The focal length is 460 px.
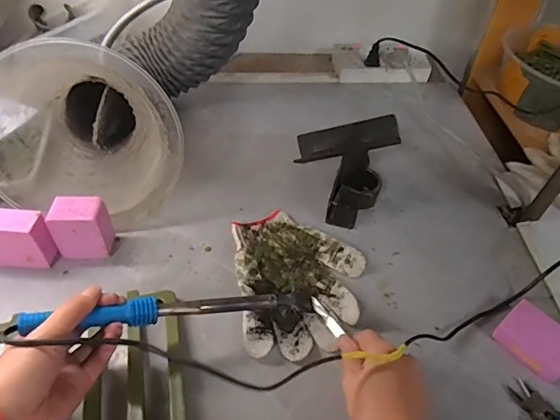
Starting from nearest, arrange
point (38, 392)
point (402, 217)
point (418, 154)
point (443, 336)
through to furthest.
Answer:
point (38, 392) → point (443, 336) → point (402, 217) → point (418, 154)

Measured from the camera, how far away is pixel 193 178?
655mm

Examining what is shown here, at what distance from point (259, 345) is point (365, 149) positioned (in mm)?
280

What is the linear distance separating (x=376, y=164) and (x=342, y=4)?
38.8 cm

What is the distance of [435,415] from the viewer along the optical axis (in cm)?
43.6

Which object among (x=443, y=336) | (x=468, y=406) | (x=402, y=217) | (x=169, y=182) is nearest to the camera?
(x=468, y=406)

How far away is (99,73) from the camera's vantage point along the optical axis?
0.56 meters

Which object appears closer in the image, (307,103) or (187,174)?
(187,174)

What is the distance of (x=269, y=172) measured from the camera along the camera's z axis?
676mm

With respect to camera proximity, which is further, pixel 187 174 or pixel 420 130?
pixel 420 130

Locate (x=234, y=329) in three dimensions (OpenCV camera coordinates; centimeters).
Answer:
(-4.9, 13.0, 49.7)

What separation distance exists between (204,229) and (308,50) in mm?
516

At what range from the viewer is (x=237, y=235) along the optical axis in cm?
56.1

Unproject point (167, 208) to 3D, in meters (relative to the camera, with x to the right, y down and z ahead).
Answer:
(-0.147, -0.002, 0.609)

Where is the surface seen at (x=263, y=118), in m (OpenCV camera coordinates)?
(-0.027, -0.152, 0.753)

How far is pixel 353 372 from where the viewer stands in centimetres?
40.2

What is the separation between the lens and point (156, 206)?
57.2 centimetres

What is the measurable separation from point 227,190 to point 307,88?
28.5cm

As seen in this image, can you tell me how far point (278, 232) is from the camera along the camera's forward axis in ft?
1.90

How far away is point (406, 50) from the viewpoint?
843 millimetres

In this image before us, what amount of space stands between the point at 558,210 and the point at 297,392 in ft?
1.47

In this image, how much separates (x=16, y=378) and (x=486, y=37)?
87.0 centimetres

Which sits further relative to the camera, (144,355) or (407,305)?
(407,305)
